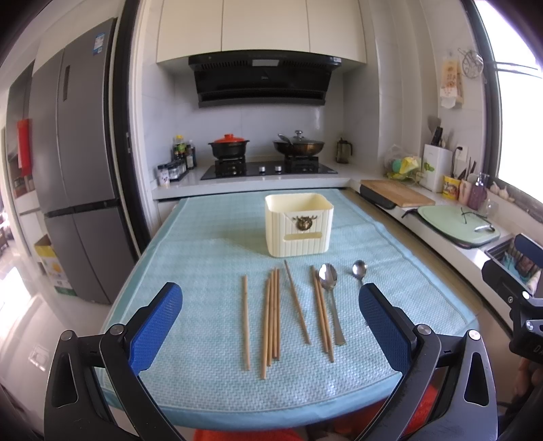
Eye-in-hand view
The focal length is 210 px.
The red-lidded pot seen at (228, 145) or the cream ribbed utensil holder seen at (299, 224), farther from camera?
red-lidded pot
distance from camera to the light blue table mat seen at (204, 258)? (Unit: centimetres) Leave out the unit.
52.6
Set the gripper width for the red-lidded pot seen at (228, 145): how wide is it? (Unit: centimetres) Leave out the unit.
19.9
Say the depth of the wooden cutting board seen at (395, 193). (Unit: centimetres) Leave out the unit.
74.1
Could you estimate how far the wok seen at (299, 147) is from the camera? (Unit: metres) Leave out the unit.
1.105
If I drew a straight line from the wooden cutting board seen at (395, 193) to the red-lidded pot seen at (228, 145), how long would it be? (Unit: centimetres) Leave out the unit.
89.0
